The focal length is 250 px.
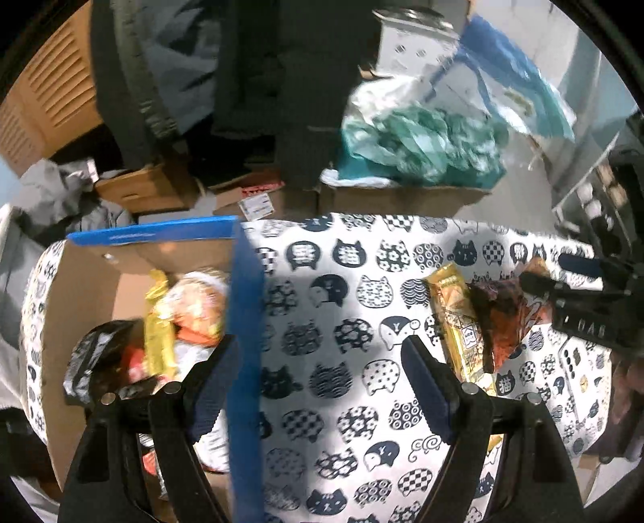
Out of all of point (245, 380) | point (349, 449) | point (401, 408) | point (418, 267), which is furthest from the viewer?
point (418, 267)

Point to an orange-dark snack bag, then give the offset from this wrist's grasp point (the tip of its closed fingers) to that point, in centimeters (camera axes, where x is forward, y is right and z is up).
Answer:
(511, 318), offset (6.2, 19.5, -1.3)

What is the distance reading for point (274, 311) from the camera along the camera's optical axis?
24.8cm

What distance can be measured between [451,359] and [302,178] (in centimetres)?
32.3

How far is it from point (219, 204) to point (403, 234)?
55.5cm

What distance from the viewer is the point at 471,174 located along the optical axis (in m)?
0.34

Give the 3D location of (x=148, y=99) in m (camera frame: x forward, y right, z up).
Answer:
(0.277, -0.307, 0.306)

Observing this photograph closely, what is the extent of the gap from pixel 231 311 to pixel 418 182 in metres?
0.37

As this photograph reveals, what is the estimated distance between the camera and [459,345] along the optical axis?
8.50 inches

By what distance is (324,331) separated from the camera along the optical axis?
0.768 feet

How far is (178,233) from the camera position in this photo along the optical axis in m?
0.17

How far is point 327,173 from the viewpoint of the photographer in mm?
391

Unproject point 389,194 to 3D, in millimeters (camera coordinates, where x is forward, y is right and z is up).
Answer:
(410, 121, 135)

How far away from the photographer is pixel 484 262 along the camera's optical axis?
27.6 cm

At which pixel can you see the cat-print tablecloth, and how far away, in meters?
(342,322), 0.237 meters

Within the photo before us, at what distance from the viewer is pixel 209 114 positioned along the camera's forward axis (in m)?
0.38

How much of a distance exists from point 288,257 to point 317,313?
0.07m

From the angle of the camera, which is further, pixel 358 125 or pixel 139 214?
pixel 139 214

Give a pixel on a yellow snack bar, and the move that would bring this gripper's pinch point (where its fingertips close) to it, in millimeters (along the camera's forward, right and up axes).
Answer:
(458, 322), offset (93, 144, -18)

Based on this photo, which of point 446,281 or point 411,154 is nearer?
point 446,281
